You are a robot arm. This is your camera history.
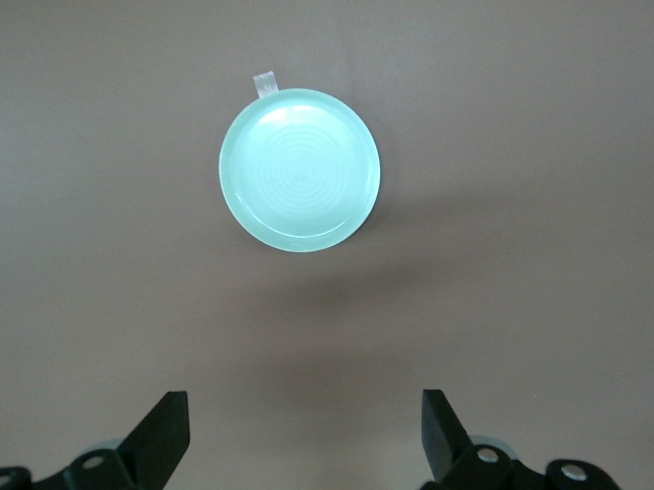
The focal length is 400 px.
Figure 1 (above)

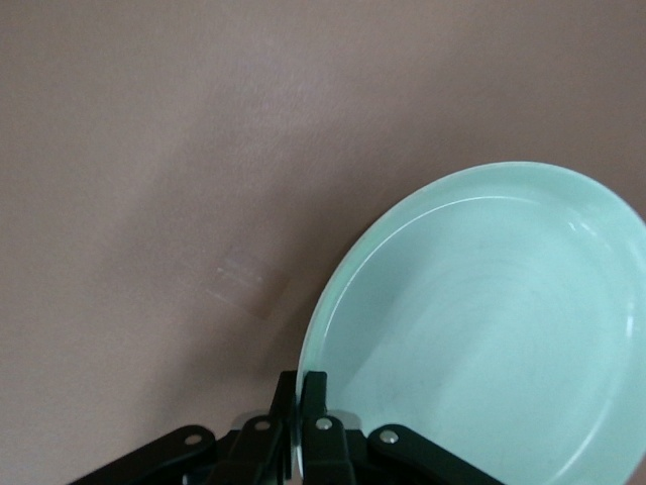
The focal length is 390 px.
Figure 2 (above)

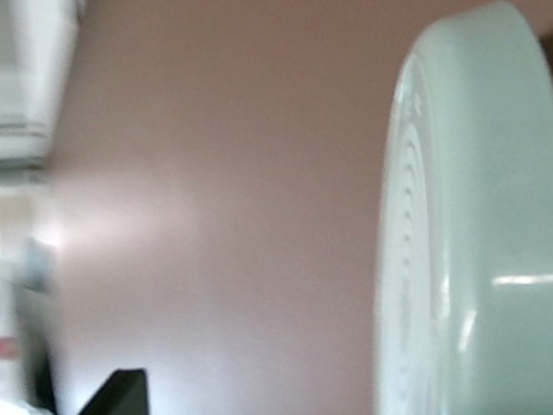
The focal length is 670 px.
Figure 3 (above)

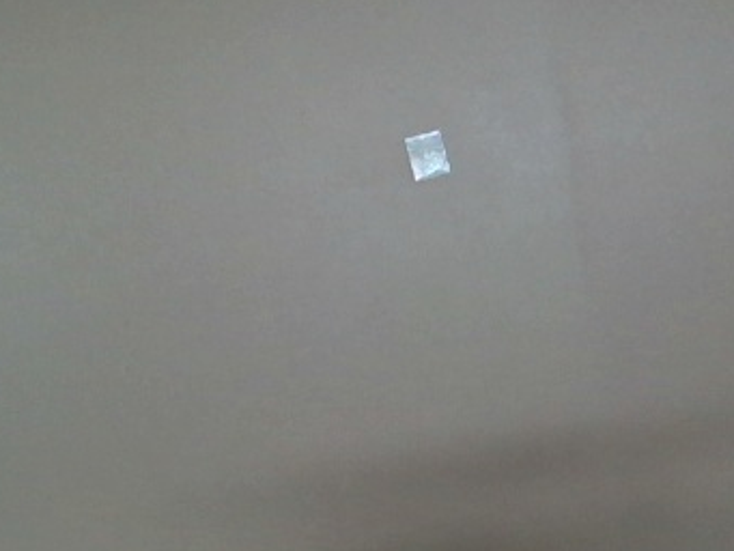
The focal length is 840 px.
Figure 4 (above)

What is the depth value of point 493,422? Around 551mm.
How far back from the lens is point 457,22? Around 557mm.
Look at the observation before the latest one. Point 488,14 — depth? Around 138mm.
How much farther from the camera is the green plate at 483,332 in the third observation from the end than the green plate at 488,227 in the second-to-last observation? 57mm.
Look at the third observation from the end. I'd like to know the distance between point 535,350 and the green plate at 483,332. Around 27mm.
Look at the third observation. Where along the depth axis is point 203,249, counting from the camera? Around 535mm.
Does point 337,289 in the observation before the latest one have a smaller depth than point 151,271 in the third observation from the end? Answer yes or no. No.
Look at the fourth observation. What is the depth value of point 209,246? Around 584mm.
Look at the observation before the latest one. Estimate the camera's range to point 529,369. Around 107mm.
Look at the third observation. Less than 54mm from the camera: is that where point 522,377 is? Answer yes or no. No.
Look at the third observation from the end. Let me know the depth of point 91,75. Around 150mm.
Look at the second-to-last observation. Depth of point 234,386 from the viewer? Around 506mm.
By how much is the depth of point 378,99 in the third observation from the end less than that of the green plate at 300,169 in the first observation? 293mm.
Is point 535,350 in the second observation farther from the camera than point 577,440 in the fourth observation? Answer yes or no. No.
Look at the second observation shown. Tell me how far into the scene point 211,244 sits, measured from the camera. Around 164mm.
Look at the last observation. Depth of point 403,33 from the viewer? Around 563mm.
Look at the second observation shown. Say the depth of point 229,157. Around 160mm.
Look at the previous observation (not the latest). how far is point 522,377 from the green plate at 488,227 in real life Around 25mm.
